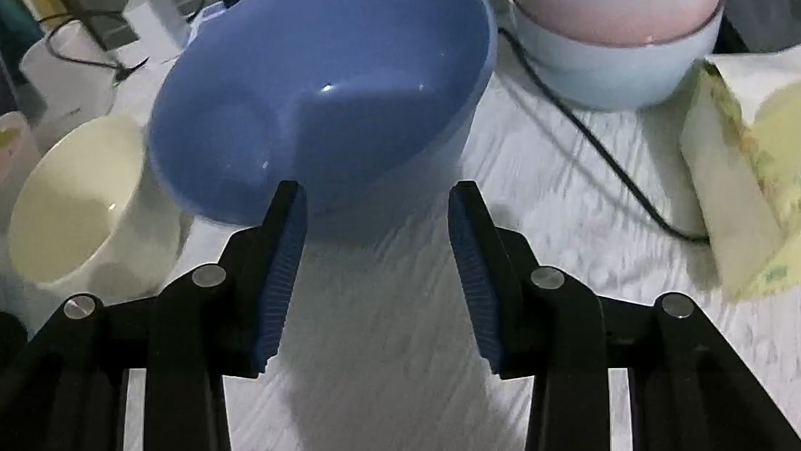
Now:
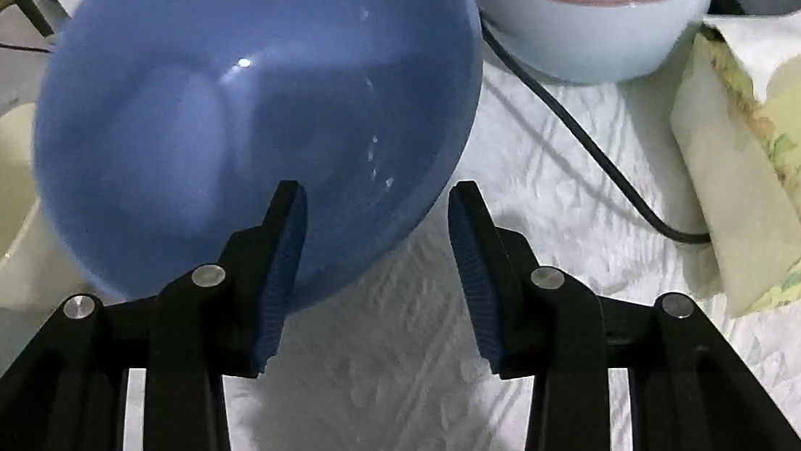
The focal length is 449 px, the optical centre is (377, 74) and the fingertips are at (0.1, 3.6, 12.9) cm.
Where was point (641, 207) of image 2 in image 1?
[653, 213]
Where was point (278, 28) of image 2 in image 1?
[335, 68]
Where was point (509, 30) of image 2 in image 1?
[546, 65]
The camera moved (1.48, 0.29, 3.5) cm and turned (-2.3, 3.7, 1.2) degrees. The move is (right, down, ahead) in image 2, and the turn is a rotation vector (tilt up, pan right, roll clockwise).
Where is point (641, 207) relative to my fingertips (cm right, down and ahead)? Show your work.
In image 1: (653, 213)
Lens distortion: too large to triangulate
Depth ≈ 14.0 cm
Right of the camera ≈ 9.8 cm
Down from the camera ≈ 4.9 cm
From the fingertips = (right, down, depth) - fingertips = (9.8, 4.9, 14.0) - (0.1, 3.6, 12.9) = (9.7, 1.3, 1.1) cm
Between the fingers? no
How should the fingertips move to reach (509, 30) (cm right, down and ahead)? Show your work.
In image 1: (546, 65)
Lens distortion: small
Without the rotation = (546, 65) rotated by (2.3, -3.7, -1.2) degrees = (513, 44)
Shift in y = 44 - 30 = 14 px
Pixels from centre = 44 - 74 = -30 px
Depth = (focal length * move down - pixels from centre * move ahead) / shift = (449 * 0.29 - (-30) * 3.5) / 14 = (130.21 - (-105)) / 14 = 235.21 / 14 = 16.8 cm
Right of the camera ≈ 5.1 cm
Down from the camera ≈ -1.7 cm
From the fingertips = (right, down, depth) - fingertips = (5.1, -1.7, 16.8) - (0.1, 3.6, 12.9) = (5.0, -5.3, 3.9) cm
Between the fingers? no
